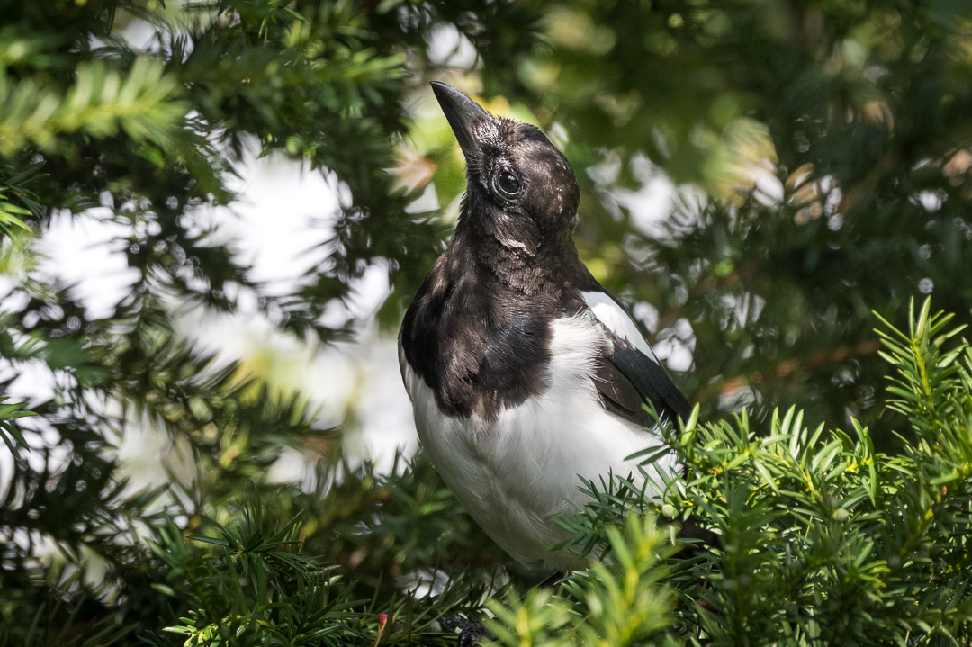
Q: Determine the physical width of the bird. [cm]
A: 9cm
